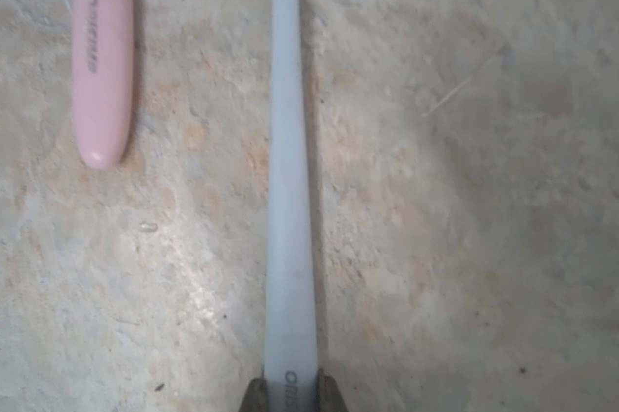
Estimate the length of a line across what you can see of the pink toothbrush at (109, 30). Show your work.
Real span ≈ 1.5 cm
Edges: (73, 30), (132, 30)
Apparent span = 132 − 73 = 59 px
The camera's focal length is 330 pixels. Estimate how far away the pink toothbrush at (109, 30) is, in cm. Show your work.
Depth = focal length × real span / apparent span = 330 × 1.5 / 59 = 8.4 cm
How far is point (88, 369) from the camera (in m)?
0.10
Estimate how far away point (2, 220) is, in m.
0.10
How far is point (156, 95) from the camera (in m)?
0.10
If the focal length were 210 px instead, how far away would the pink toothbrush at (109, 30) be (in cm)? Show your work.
Depth = focal length × real span / apparent span = 210 × 1.5 / 59 = 5.3 cm
